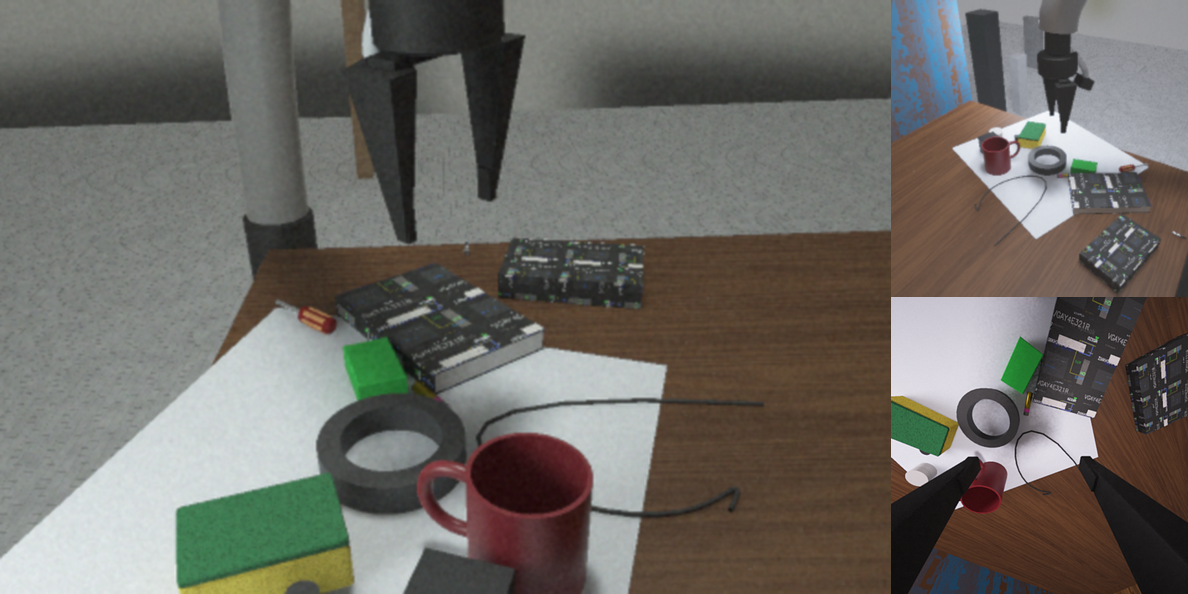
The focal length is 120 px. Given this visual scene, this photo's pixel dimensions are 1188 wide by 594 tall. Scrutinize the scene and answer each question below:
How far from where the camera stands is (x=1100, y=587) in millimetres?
671

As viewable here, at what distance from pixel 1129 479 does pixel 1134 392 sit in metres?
0.243

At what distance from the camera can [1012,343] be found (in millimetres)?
201

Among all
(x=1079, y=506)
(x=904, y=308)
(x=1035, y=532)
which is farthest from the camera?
(x=1035, y=532)

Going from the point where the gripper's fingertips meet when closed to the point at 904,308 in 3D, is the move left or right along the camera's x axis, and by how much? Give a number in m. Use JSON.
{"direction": "left", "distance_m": 0.185}

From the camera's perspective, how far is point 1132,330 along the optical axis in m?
0.208

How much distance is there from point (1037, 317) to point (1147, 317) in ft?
0.595

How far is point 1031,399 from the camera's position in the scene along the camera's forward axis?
0.232 meters

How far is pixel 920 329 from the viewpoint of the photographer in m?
0.186

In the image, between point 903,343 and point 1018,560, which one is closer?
point 903,343

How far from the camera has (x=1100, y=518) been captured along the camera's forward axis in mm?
416

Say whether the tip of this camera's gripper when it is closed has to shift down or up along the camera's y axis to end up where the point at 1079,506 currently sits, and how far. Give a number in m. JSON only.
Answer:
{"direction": "down", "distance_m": 0.175}

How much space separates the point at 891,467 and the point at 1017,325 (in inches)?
15.37

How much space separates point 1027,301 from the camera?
18.2 centimetres

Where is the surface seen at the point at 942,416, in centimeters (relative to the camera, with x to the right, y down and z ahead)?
(-18.4, -5.6, 23.4)

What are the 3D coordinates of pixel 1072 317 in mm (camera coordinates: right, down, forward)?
(49, -186, 178)

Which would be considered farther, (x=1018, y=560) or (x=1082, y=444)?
(x=1018, y=560)

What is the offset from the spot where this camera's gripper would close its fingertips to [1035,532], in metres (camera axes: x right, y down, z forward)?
(-0.006, 0.281, 0.320)

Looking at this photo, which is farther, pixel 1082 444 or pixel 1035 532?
pixel 1035 532

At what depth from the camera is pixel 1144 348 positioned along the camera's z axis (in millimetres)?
220

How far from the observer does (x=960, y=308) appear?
0.590ft

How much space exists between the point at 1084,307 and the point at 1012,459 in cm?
28.9

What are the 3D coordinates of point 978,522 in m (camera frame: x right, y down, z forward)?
(-0.186, 0.233, 0.373)

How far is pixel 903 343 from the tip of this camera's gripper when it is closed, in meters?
0.282

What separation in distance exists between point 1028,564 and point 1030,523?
0.258 m

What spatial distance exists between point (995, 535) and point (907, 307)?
54.7 cm

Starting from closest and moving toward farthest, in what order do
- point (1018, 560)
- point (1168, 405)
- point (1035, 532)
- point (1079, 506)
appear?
point (1168, 405) < point (1079, 506) < point (1035, 532) < point (1018, 560)
